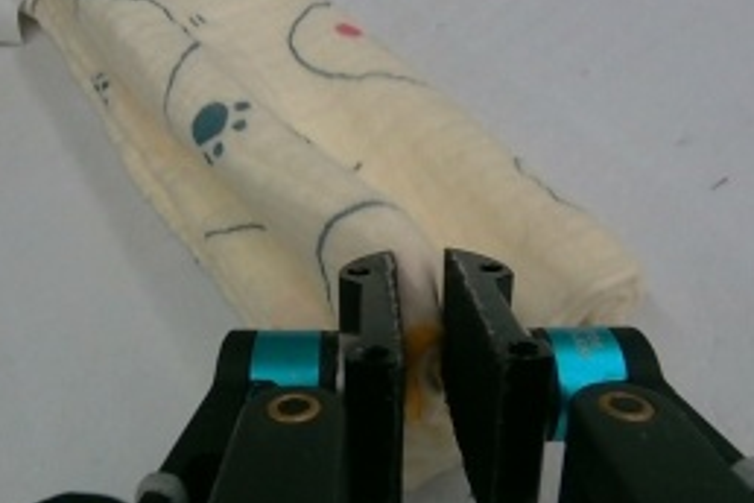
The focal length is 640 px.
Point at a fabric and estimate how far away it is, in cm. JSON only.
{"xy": [308, 162], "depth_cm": 13.6}
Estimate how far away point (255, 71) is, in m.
0.178
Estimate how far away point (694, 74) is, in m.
0.157
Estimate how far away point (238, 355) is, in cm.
8.1
